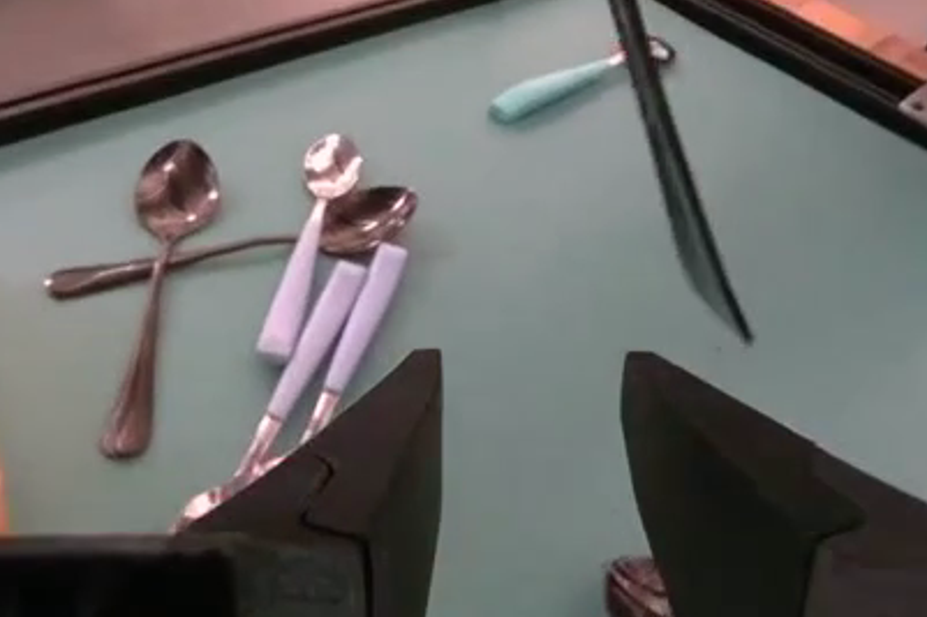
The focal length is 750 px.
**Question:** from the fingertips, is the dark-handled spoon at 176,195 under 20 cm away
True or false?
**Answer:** false

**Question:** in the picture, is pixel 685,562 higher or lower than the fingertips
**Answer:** lower

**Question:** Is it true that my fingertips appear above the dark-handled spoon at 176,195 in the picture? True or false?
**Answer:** false

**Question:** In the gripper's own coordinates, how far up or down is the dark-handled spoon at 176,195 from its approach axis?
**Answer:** 4.3 cm down

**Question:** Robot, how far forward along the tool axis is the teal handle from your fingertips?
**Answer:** 40.1 cm

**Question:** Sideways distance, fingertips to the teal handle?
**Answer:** 4.2 cm to the right

